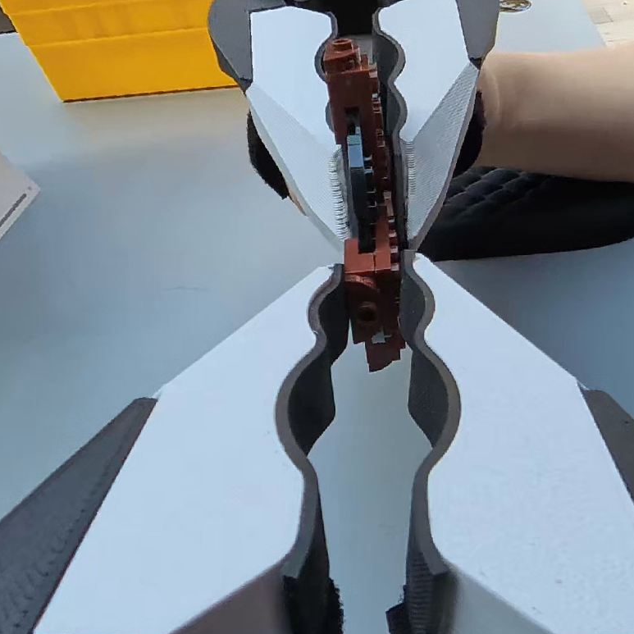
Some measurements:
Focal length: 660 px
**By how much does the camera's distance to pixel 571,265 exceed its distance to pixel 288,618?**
267mm.

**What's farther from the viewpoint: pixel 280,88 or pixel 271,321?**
Pixel 280,88.

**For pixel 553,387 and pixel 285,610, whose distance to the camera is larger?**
Pixel 553,387.

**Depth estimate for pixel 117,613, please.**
69mm.

